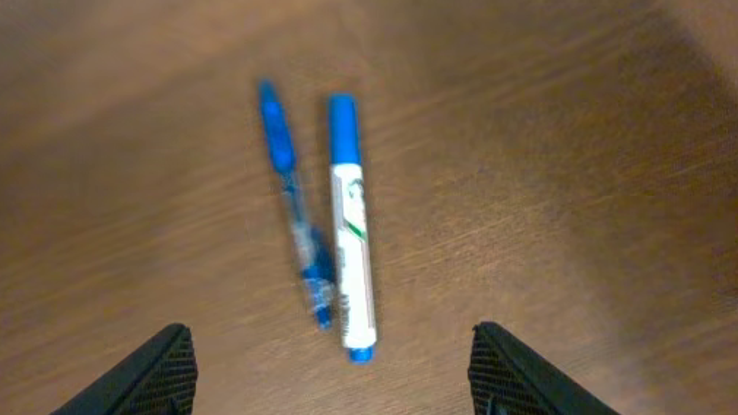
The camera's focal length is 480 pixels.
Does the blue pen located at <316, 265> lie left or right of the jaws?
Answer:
left
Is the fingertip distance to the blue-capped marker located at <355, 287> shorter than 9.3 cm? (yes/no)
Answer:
no
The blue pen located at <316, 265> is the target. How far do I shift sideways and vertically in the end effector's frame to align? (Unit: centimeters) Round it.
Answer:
left 1 cm, down 8 cm
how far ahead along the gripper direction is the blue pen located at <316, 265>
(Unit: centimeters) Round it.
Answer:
14 cm
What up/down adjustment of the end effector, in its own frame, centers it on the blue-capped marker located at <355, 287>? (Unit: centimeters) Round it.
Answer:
down 8 cm
